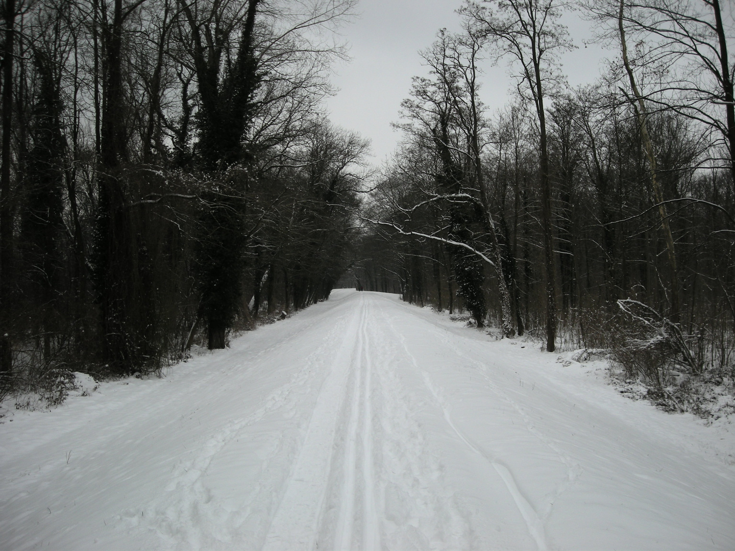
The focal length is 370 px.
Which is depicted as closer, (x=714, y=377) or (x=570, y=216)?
(x=714, y=377)

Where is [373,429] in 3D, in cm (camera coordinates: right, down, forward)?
(9, 227, 545)

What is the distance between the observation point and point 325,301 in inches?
1997

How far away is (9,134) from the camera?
342 inches

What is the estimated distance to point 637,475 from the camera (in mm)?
4457

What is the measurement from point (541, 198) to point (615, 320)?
6154 millimetres

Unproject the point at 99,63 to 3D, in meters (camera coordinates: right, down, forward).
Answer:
(-7.95, -6.29, 10.96)

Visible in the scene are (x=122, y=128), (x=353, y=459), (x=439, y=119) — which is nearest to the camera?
(x=353, y=459)

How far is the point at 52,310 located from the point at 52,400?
3.53m

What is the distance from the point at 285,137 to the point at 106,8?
8114 millimetres

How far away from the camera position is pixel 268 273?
26.6 m

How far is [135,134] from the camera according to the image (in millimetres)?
13727

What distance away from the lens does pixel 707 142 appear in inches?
305

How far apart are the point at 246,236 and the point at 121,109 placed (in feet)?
18.3

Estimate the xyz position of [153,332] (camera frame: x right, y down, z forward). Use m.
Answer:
(-5.73, 1.53, 9.92)

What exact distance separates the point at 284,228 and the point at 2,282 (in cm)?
869

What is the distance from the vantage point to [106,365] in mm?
9211

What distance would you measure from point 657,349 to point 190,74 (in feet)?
61.2

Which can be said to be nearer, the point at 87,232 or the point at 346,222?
the point at 87,232

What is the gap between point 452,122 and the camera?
18.2 meters

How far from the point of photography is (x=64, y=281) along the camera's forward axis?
14969 mm

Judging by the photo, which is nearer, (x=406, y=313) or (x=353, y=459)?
(x=353, y=459)

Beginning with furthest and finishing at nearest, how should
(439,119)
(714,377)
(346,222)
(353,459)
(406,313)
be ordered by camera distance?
1. (346,222)
2. (406,313)
3. (439,119)
4. (714,377)
5. (353,459)
